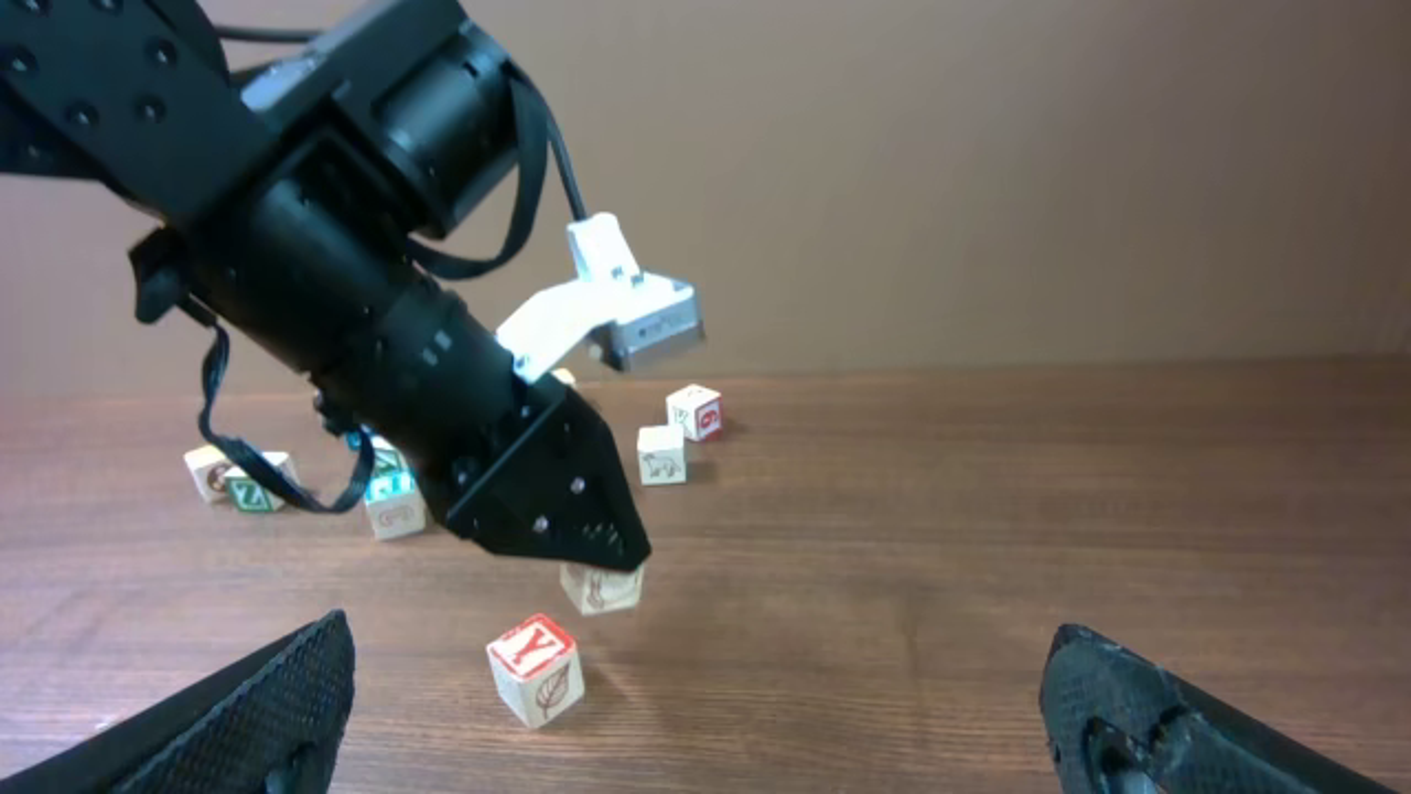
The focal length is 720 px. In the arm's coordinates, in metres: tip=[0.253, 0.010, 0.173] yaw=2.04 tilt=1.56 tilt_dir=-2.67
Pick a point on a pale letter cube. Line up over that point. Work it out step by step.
Pale letter cube: pixel (536, 664)
Where the gripper would land: below the picture
Gap right in the picture ≈ -0.081 m
Gap up in the picture ≈ 0.156 m
Picture right, in the arm's axes = (cos(yaw), sin(yaw)) = (cos(2.04), sin(2.04)) = (-0.452, 0.892)
Picture up, in the arm's axes = (-sin(yaw), cos(yaw)) = (-0.892, -0.452)
Move = gap right × picture right + gap up × picture up = -0.081 × (-0.452, 0.892) + 0.156 × (-0.892, -0.452) = (-0.103, -0.143) m
New position = tip + move = (0.253, 0.010) + (-0.103, -0.143) = (0.150, -0.133) m
Distance to move = √((-0.103)² + (-0.143)²) = 0.176 m
Lined up before moving (within 0.02 m)? 0.176 ≥ 0.02, so no
